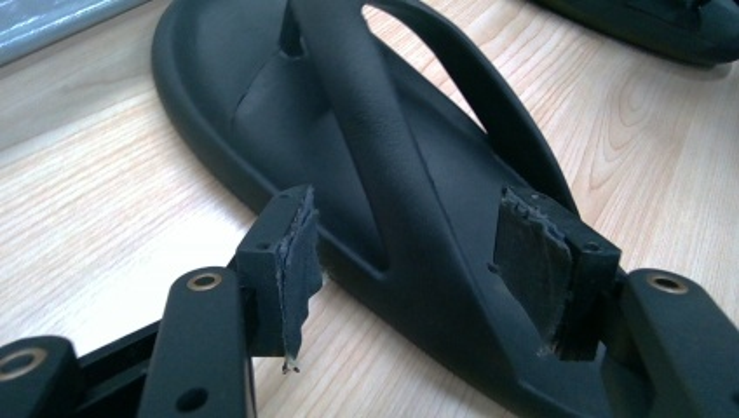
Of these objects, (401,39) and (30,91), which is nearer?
(30,91)

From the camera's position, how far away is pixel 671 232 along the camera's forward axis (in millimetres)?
236

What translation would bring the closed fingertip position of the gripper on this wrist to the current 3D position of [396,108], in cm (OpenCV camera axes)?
(0.0, -3.8, 2.4)

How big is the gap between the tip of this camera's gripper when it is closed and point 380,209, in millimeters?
25

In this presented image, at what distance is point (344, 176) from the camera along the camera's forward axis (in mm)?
162

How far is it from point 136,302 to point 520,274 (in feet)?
0.43

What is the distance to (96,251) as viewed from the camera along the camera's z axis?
0.463 feet

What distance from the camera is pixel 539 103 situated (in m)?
0.25

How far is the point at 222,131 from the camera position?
0.16 metres

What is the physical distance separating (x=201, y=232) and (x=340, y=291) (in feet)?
0.20

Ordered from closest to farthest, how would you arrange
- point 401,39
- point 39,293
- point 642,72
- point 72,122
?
1. point 39,293
2. point 72,122
3. point 401,39
4. point 642,72

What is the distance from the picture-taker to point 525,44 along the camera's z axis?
0.903ft

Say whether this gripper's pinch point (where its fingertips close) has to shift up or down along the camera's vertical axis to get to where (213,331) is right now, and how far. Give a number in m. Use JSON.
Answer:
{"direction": "down", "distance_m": 0.017}

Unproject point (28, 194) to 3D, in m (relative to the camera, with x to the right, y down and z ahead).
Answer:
(-0.129, -0.006, 0.142)

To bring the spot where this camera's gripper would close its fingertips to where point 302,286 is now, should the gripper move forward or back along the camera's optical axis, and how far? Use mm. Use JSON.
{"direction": "back", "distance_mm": 22}

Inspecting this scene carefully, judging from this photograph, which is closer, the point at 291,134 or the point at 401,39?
the point at 291,134

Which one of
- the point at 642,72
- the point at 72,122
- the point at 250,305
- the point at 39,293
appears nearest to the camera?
the point at 250,305

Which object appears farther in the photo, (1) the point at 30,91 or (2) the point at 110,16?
(2) the point at 110,16

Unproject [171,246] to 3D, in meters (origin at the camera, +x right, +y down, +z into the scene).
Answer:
(-0.078, 0.015, 0.149)

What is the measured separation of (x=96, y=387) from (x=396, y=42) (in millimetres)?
228

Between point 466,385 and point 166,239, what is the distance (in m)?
0.14

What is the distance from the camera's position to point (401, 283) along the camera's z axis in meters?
0.14

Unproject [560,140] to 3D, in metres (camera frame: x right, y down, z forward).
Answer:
(0.122, -0.044, 0.242)

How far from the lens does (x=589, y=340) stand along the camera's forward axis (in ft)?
0.26

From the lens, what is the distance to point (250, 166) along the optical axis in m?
0.15

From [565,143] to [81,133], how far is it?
0.857ft

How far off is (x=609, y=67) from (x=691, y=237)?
14.2 cm
